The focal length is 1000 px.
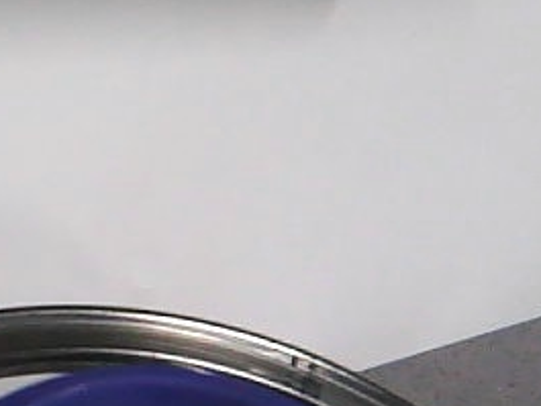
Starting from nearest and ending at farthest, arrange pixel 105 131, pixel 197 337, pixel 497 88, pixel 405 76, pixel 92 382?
pixel 92 382 → pixel 197 337 → pixel 105 131 → pixel 405 76 → pixel 497 88

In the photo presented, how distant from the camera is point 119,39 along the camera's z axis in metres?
0.411

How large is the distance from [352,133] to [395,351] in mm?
186

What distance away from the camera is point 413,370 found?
64.6cm

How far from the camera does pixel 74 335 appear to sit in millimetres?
188

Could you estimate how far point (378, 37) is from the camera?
507mm

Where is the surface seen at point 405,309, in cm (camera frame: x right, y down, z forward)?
(8.3, 6.6, 63.1)

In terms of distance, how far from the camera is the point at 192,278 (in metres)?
0.498

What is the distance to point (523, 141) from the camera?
62.0 cm

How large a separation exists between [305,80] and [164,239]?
0.335ft

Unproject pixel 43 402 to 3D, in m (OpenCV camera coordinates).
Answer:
(-0.027, 0.023, 0.116)

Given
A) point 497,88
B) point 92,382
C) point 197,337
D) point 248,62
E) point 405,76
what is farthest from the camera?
point 497,88

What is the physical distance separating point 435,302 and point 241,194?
0.679 feet

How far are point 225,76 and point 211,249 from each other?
0.299ft

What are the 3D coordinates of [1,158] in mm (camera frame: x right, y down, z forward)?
(-108, -18, 398)

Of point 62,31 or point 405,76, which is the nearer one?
point 62,31

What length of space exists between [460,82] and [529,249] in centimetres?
17.5

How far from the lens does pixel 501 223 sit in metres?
0.649

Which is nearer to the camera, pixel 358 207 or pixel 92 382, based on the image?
pixel 92 382

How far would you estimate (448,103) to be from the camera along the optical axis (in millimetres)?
560

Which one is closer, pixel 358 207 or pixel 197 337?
pixel 197 337

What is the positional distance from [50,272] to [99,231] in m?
0.029

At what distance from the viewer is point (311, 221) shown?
0.535m
